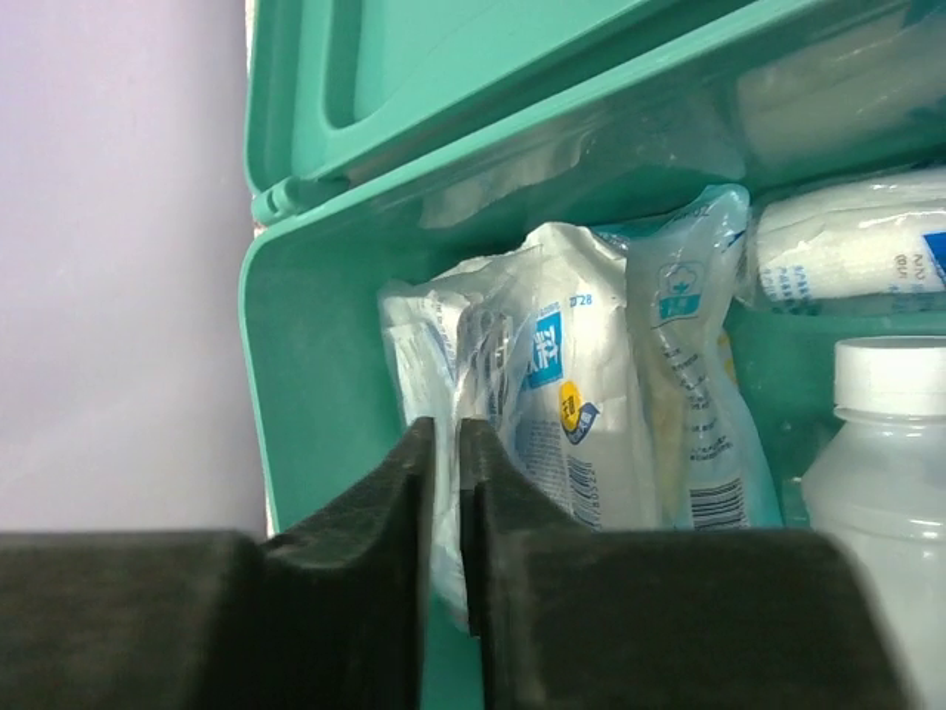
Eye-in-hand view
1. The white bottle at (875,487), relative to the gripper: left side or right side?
Right
